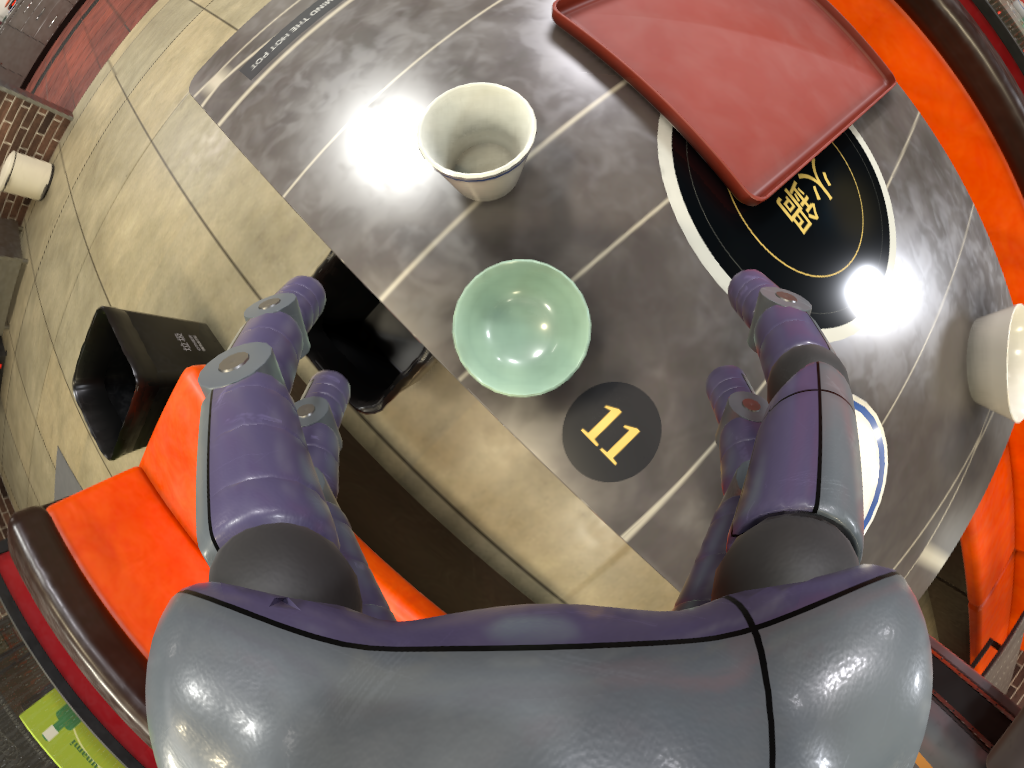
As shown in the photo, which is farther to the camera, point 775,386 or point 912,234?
point 912,234

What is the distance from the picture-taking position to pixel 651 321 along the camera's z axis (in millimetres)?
265

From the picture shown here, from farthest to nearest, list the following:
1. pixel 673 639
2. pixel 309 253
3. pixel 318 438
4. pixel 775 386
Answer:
pixel 309 253, pixel 318 438, pixel 775 386, pixel 673 639

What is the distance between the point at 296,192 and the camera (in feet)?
0.866

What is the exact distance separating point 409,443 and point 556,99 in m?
0.931

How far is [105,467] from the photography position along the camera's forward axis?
3.643 feet

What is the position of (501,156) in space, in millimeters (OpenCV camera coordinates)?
(-8, -163, 255)

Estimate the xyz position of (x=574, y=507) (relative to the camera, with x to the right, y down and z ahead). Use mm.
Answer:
(170, 336, 1046)

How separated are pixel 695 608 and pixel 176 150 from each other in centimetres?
189.9

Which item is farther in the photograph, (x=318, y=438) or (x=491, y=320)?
(x=491, y=320)

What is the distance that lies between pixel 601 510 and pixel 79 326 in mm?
2253

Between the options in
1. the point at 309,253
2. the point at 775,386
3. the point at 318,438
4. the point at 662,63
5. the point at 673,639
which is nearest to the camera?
the point at 673,639

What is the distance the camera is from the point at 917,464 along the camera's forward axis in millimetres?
265

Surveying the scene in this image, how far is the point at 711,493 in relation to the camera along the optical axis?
0.273 meters

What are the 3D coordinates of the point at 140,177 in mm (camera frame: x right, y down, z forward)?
(-1564, -869, 1001)

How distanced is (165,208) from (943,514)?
215.7 cm

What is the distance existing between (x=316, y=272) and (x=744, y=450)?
76.3 centimetres

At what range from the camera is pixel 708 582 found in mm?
79

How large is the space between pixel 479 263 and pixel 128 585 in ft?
2.711

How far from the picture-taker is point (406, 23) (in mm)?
248

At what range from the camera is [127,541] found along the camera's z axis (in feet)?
1.556

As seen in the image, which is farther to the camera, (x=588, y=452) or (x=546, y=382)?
(x=588, y=452)

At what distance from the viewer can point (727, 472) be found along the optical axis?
11.6 centimetres
